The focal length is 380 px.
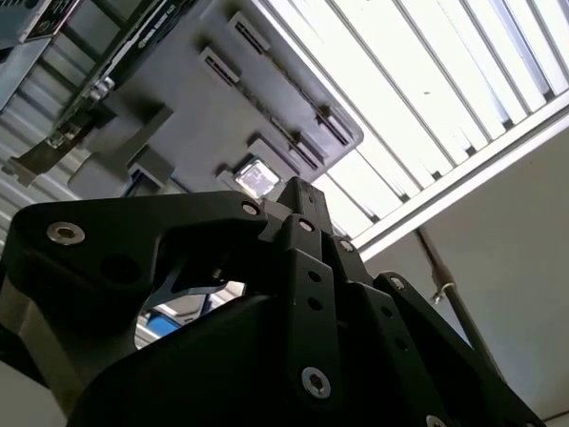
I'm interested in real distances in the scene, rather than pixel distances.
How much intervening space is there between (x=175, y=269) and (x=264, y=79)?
0.268 meters

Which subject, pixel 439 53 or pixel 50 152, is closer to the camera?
pixel 50 152

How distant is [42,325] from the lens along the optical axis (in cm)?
6.7

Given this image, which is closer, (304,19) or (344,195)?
(304,19)

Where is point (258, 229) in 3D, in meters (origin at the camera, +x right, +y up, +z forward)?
(-0.008, -0.005, 0.112)

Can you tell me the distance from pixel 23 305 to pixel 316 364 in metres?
0.056

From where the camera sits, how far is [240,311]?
80 millimetres

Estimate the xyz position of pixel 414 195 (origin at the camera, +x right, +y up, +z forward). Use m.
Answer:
(0.139, 0.019, 0.402)

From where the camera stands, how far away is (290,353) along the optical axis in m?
0.066

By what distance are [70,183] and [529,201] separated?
90.7 cm

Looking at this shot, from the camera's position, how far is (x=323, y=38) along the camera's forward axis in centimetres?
32.0

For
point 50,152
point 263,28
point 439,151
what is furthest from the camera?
point 439,151

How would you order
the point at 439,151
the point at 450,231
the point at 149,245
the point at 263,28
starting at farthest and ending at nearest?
the point at 450,231 → the point at 439,151 → the point at 263,28 → the point at 149,245

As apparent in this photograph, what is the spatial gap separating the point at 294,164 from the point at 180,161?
113mm

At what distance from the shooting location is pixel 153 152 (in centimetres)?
36.6

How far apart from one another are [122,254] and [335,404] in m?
0.048

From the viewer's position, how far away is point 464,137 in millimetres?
367

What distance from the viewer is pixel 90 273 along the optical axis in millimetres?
67

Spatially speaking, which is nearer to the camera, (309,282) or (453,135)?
(309,282)

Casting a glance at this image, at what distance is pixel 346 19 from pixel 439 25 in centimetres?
7.9

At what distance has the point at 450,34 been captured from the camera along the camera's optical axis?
318 mm

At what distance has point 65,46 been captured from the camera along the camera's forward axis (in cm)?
32.5

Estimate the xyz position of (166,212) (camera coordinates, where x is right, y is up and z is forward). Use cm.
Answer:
(-2.9, 0.0, 9.3)
